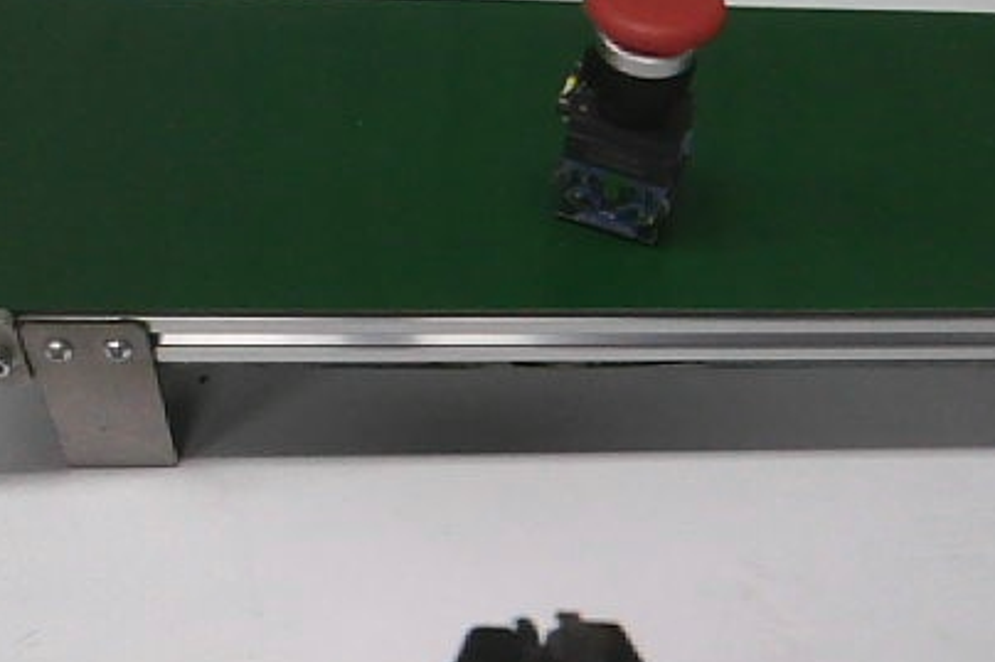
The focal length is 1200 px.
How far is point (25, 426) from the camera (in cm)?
38.9
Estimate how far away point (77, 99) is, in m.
0.383
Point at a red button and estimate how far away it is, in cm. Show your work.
Location: (651, 3)
Endpoints: (584, 6), (725, 6)
Size in pixels = 725 - 584 = 141 px
Actual size ≈ 3.7 cm
Distance = focal length * actual size / size in pixels = 1200 * 3.7 / 141 = 31.5 cm
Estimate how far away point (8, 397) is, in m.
0.394
